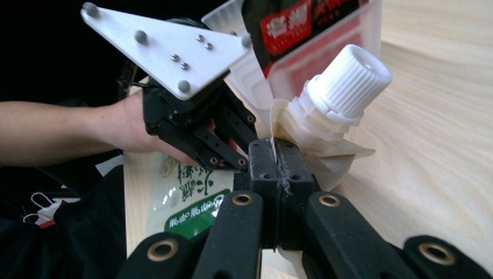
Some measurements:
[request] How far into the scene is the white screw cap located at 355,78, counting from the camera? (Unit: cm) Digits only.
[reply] 8.2
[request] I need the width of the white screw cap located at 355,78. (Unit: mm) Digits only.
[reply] 19
